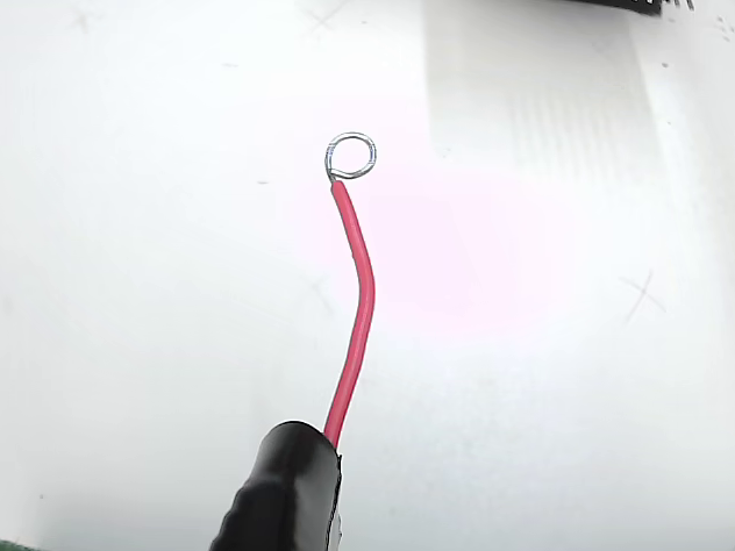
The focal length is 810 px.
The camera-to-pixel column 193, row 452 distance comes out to 0.230 metres.
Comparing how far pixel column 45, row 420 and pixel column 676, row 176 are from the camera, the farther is pixel column 676, row 176.
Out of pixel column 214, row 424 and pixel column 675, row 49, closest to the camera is pixel column 214, row 424.
